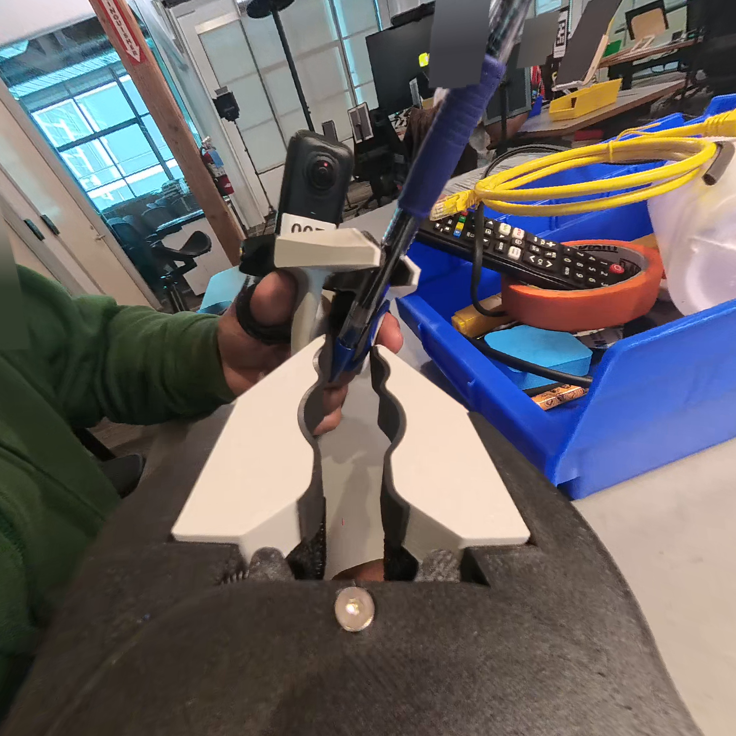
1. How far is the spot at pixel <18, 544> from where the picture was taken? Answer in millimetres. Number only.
184
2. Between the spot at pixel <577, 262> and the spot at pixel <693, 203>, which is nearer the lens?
spot at pixel <693, 203>
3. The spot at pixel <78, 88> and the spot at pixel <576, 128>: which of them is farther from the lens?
spot at pixel <78, 88>
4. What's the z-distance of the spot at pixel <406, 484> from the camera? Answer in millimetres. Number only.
74
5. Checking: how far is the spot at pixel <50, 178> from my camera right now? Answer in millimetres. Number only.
2980
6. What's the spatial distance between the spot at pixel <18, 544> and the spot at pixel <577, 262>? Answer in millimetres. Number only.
392
